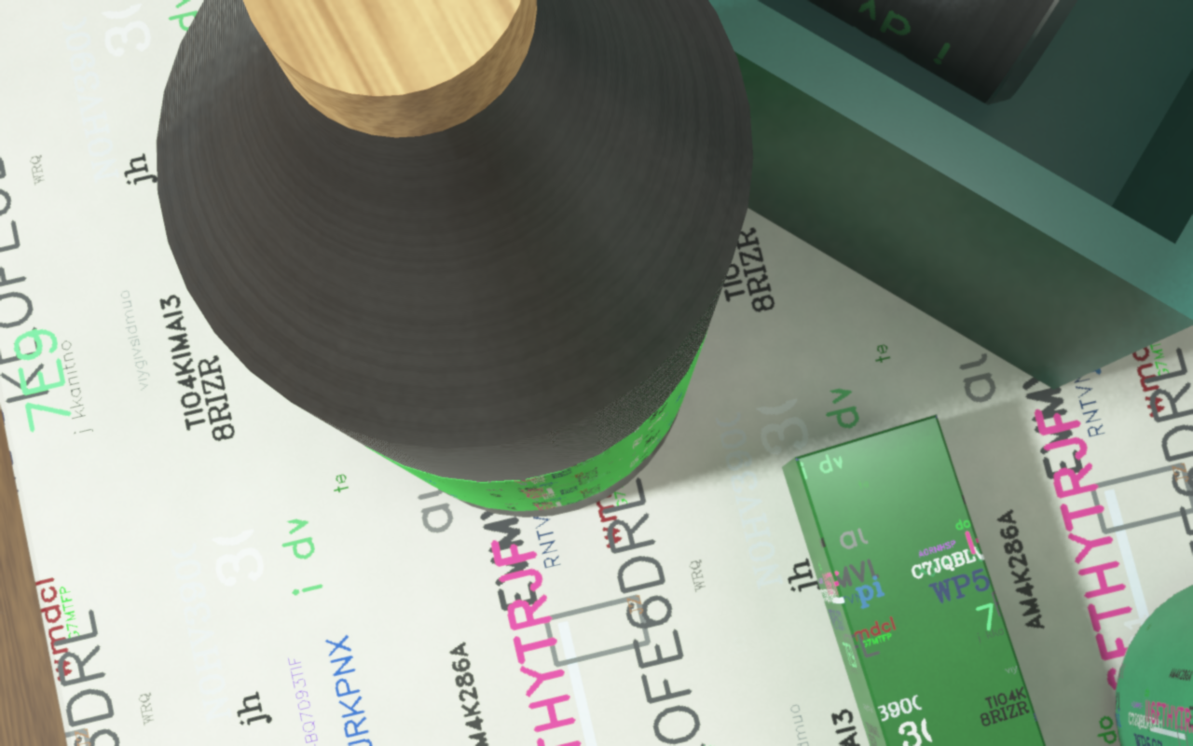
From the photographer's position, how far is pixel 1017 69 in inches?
17.19

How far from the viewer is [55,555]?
1.571 ft

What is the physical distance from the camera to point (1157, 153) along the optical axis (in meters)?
0.46

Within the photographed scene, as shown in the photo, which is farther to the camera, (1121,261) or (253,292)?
(1121,261)

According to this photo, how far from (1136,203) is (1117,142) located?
4.8 centimetres

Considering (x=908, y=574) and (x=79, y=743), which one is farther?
(x=79, y=743)

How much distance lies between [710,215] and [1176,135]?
0.813 feet

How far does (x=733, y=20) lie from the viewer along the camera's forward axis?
37.2 centimetres

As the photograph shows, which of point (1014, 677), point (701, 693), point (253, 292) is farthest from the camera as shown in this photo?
point (701, 693)

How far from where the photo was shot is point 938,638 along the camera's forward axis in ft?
1.43

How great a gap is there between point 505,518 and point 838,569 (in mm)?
96

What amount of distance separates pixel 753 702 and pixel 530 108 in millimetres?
301

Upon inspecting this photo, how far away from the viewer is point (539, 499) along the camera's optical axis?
0.39m

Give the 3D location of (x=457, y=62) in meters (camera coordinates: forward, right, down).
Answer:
(0.174, -0.014, -0.031)

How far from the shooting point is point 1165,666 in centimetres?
43.1

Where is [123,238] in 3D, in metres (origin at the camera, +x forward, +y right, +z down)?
(0.490, -0.134, -0.038)

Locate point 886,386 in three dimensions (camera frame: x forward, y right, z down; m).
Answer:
(0.482, 0.081, 0.004)

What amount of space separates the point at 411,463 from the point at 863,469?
0.17 m

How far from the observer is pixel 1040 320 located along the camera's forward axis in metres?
0.43

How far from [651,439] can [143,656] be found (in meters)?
0.17

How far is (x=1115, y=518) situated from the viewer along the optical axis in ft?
1.56

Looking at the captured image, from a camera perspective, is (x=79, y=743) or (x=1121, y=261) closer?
(x=1121, y=261)

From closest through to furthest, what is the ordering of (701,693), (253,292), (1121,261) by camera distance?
(253,292), (1121,261), (701,693)
